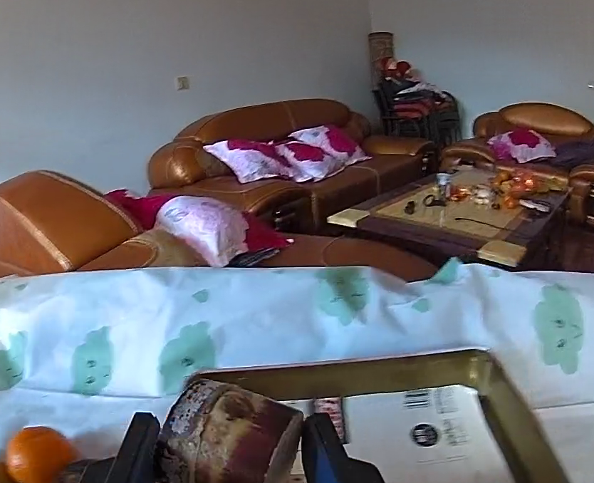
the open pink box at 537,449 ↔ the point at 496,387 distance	0.064 m
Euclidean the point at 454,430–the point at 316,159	2.603 m
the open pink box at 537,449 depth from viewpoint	0.188 m
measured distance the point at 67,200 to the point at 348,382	1.196 m
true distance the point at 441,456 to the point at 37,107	2.544 m
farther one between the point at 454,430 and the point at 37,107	The point at 37,107
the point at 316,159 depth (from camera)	2.773 m
